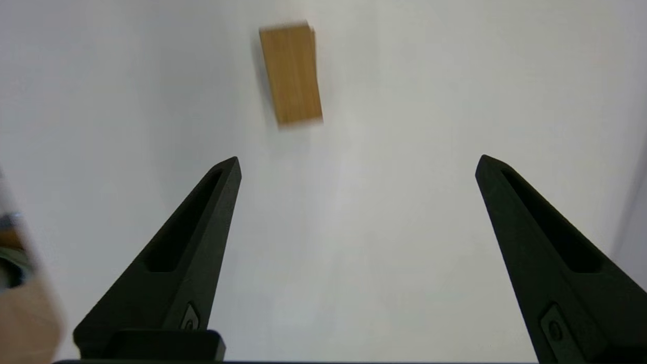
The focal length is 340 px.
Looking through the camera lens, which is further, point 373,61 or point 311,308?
point 311,308

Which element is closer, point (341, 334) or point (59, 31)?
point (59, 31)

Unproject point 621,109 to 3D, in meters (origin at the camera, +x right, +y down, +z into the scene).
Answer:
(0.269, -0.065, 0.299)

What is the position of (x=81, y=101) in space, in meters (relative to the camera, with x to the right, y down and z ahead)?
(-0.208, -0.069, 0.288)

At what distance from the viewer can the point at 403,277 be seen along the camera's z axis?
42.8 cm

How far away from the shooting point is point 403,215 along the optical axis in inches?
15.62

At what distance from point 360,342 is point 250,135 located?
312mm

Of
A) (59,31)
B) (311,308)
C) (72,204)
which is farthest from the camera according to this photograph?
(311,308)

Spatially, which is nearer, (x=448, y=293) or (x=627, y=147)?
(x=627, y=147)

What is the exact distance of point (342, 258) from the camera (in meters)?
0.398

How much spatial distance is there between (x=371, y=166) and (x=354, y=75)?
0.320ft

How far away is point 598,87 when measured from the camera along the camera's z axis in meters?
0.337

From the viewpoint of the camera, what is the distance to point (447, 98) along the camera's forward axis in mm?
361

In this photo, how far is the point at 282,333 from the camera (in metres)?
0.414

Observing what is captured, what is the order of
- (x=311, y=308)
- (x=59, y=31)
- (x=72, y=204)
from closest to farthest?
(x=59, y=31)
(x=72, y=204)
(x=311, y=308)

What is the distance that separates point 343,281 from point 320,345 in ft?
0.319

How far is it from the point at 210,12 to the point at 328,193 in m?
0.205

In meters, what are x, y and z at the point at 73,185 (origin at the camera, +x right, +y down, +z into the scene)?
(-0.229, 0.003, 0.307)

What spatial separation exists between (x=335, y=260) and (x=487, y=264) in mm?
216

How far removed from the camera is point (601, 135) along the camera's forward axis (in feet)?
1.056

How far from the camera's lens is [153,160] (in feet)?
1.035

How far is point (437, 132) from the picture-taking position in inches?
14.59

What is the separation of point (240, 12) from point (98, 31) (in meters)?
0.116
